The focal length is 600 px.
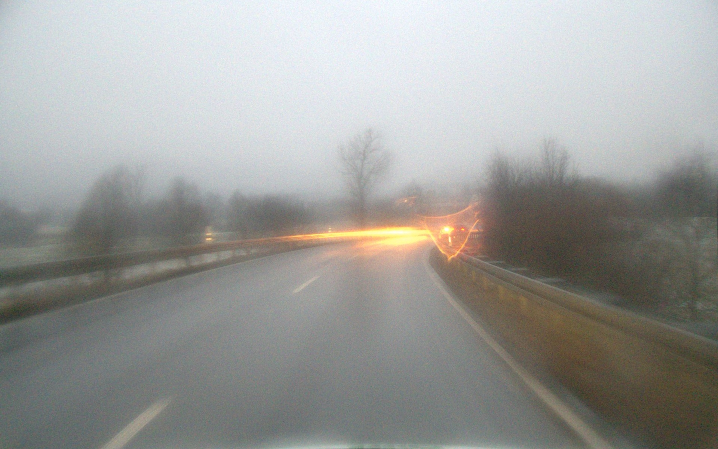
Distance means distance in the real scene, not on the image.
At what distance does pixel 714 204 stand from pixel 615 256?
410 cm

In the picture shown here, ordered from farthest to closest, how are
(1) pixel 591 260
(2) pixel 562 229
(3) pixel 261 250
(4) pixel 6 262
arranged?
(3) pixel 261 250 → (2) pixel 562 229 → (1) pixel 591 260 → (4) pixel 6 262

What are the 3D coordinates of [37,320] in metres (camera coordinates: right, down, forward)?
(-4.91, 1.41, 9.05)

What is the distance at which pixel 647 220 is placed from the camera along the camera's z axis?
68.5ft

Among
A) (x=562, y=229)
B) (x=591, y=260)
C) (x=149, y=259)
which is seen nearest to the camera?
(x=149, y=259)

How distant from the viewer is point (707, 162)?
879 inches

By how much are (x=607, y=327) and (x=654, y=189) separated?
729 inches

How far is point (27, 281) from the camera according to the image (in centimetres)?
1001

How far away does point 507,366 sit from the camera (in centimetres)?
697

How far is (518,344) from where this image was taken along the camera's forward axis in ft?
26.8

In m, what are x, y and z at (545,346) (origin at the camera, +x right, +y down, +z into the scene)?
(2.37, 1.56, 7.90)

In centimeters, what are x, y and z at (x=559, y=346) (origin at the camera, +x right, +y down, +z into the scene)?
(257, 159, 798)

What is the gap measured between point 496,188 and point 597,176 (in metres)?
8.23

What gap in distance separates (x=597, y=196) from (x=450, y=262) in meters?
7.24

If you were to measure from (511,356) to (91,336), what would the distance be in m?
5.30

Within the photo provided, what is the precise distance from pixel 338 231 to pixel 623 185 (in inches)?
932

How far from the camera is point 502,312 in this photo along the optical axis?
1098cm

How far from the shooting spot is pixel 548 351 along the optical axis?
7688 mm

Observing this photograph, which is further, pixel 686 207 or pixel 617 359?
pixel 686 207

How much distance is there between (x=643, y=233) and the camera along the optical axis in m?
20.4

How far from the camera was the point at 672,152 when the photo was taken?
22833 mm

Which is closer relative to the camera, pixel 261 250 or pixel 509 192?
pixel 261 250

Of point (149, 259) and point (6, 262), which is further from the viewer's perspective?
point (149, 259)
